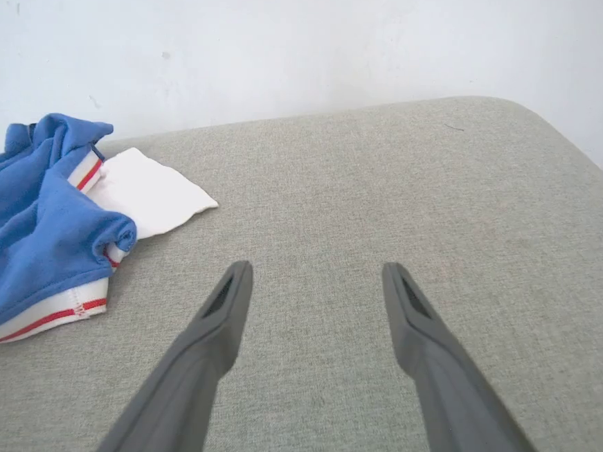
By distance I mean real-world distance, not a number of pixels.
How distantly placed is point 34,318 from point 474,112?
0.435 metres

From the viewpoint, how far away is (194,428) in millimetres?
66

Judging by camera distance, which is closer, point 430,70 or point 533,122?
point 533,122

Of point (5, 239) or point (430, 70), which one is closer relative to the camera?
point (5, 239)

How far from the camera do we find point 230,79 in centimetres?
48.7

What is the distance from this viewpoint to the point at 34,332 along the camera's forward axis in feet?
0.689

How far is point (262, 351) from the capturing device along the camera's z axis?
0.639ft

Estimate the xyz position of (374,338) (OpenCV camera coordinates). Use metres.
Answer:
(0.042, 0.065, 0.194)

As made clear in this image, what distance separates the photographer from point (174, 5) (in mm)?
416

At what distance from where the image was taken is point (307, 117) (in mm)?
406

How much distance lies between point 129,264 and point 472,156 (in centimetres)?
30.3

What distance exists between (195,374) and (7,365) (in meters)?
0.208

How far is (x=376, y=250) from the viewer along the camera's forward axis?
0.237 metres

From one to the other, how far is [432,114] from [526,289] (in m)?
0.237

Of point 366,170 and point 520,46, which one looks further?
point 520,46

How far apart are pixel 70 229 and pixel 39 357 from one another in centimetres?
7.8

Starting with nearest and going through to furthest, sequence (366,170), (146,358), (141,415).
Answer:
(141,415)
(146,358)
(366,170)

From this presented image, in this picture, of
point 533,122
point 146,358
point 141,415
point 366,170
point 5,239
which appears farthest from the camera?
point 533,122

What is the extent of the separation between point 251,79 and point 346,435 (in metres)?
0.459

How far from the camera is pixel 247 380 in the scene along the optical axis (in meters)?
0.185

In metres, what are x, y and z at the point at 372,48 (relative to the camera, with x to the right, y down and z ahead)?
(0.098, -0.246, 0.466)

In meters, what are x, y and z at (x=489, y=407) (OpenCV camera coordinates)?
(0.036, 0.035, 0.063)

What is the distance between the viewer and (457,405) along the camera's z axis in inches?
2.57
